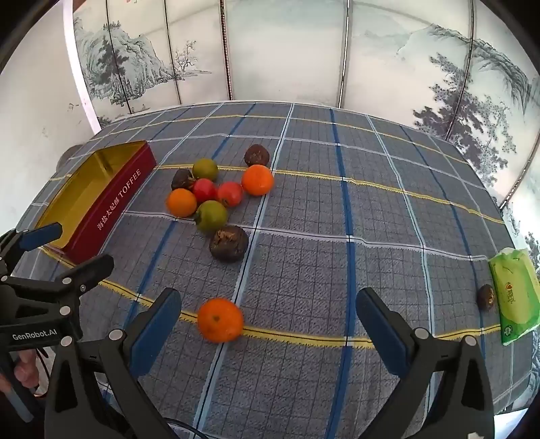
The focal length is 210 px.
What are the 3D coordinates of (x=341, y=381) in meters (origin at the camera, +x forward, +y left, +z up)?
(0.129, -0.060, -0.125)

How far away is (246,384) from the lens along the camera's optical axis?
0.431ft

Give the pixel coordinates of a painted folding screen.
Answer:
(286, 50)

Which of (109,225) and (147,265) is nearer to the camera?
(147,265)

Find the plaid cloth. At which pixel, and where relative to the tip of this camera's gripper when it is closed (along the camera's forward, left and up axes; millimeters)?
(337, 269), offset (65, -68, -4)

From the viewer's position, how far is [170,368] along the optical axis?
0.136 meters

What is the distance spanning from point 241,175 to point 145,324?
0.253m

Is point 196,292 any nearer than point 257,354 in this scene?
No

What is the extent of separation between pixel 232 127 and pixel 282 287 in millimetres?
354

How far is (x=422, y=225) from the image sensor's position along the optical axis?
225 mm

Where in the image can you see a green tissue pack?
[514, 293]

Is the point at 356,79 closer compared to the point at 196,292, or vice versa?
the point at 196,292

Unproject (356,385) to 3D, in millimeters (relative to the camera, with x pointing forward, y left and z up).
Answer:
(124, -74, -130)

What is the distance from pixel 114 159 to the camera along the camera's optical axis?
0.331 metres

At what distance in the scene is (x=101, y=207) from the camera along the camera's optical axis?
212 mm

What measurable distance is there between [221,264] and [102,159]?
389mm

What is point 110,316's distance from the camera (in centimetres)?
16.0

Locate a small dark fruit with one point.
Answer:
(486, 296)

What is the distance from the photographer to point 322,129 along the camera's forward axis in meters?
0.387

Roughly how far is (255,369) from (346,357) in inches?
2.99

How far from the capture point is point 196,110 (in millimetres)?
501
